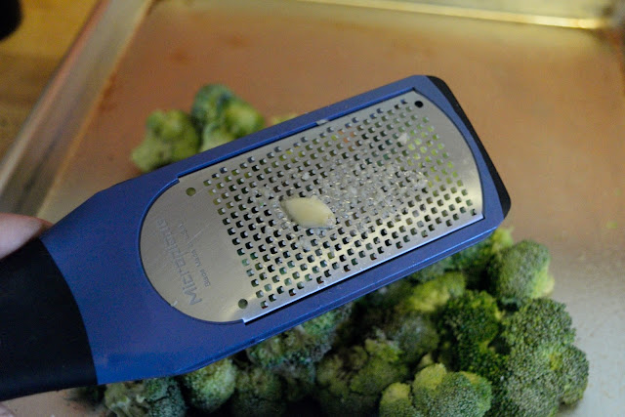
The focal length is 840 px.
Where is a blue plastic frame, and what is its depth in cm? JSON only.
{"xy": [178, 334], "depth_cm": 29.4}
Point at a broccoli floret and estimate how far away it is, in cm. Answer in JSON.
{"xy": [300, 346], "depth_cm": 35.3}
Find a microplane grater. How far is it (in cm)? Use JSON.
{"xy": [334, 164], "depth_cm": 32.2}
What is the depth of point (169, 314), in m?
0.295
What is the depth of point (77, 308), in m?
0.293
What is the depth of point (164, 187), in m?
0.314
